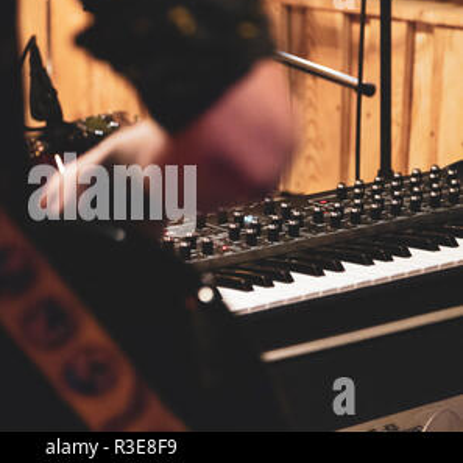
Query: Please tell me the depth of the black piano key at x=293, y=265 as seen from the camera. Give it in m. Digits only.
Result: 2.11
